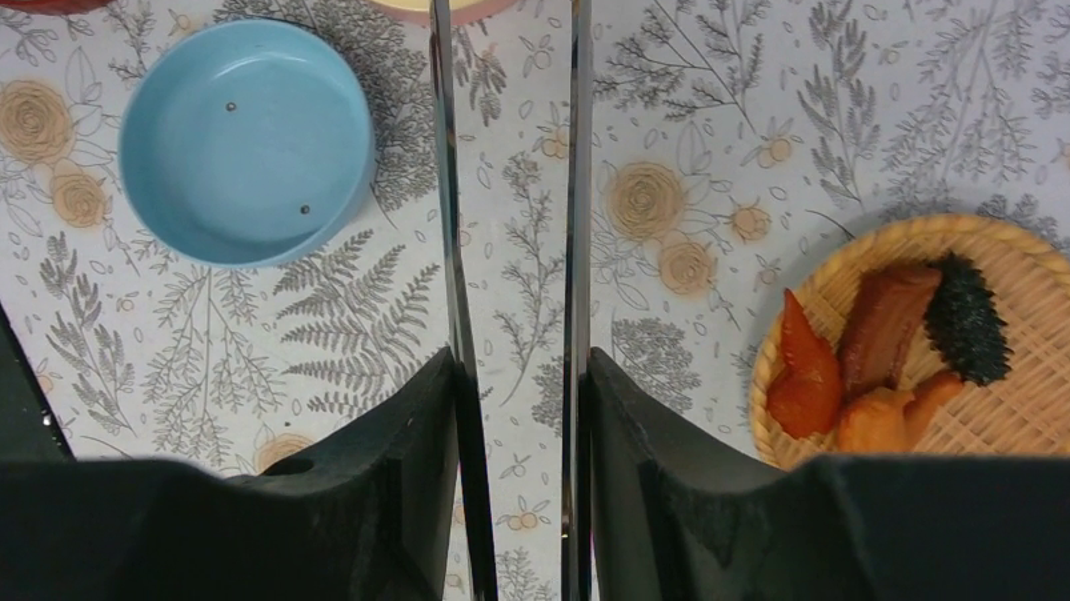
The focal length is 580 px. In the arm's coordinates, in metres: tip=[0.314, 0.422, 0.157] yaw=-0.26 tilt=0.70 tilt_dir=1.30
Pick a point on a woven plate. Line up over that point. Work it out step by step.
Woven plate: pixel (1016, 417)
Where the gripper would land: (521, 272)
Gap right in the picture ≈ 0.261 m
Gap up in the picture ≈ -0.078 m
Picture right, in the arm's axes = (cos(yaw), sin(yaw)) = (cos(-0.26), sin(-0.26)) = (0.966, -0.257)
Picture up, in the arm's axes = (-sin(yaw), cos(yaw)) = (0.257, 0.966)
Move = gap right × picture right + gap up × picture up = 0.261 × (0.966, -0.257) + (-0.078) × (0.257, 0.966) = (0.232, -0.142) m
Goal = tip + move = (0.314, 0.422) + (0.232, -0.142) = (0.546, 0.280) m
Distance to move = √(0.232² + (-0.142)²) = 0.272 m
Lined up before the move (within 0.02 m)? 0.272 ≥ 0.02, so no
